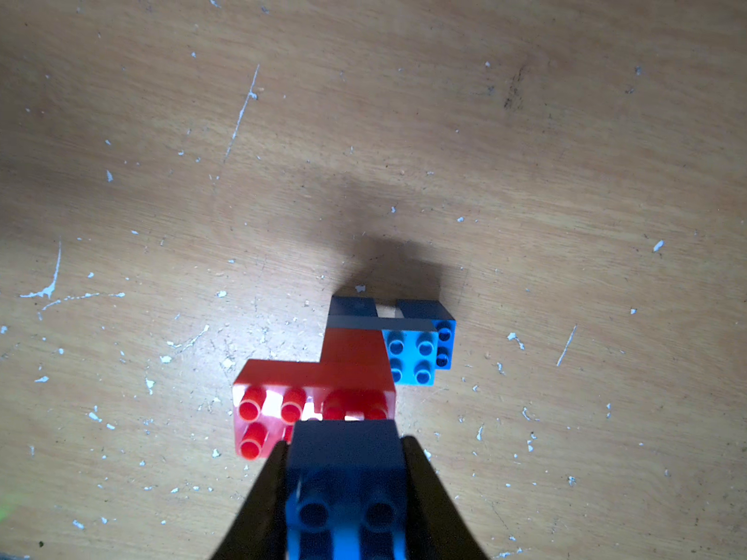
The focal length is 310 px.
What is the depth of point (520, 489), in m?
0.26
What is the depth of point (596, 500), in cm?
26.0
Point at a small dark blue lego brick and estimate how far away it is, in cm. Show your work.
Location: (347, 477)
Edges: (288, 490), (406, 490)
Apparent size = 406 - 288 = 118 px
Real size ≈ 2.7 cm
Distance from the camera = focal length * real size / apparent size = 310 * 2.7 / 118 = 7.1 cm
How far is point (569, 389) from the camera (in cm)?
24.0
